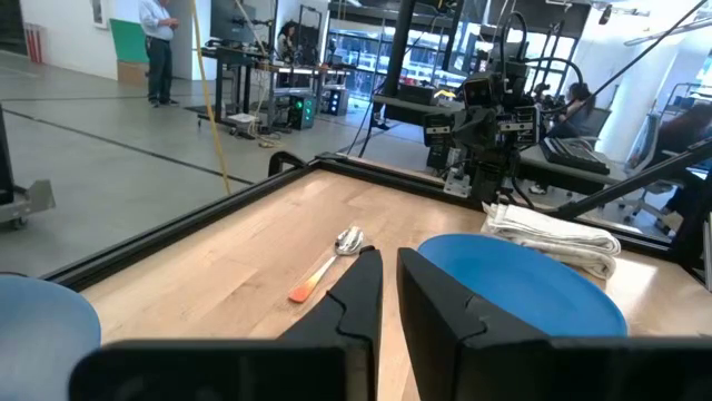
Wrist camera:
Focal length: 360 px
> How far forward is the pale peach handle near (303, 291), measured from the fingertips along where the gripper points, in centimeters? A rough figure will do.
Around 24 centimeters.
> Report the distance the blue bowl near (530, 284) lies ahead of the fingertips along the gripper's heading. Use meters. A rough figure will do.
Around 0.31 meters.
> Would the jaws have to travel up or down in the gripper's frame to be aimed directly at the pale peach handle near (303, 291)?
Down.
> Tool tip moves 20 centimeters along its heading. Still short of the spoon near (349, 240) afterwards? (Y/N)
Y.
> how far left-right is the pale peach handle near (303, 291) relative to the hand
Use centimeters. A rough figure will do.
7 centimeters left.
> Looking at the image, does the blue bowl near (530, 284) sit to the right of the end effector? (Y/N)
Y.
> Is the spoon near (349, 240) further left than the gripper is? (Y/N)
Y.
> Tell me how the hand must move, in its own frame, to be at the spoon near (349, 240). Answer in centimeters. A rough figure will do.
2 centimeters left / 16 centimeters down / 35 centimeters forward.
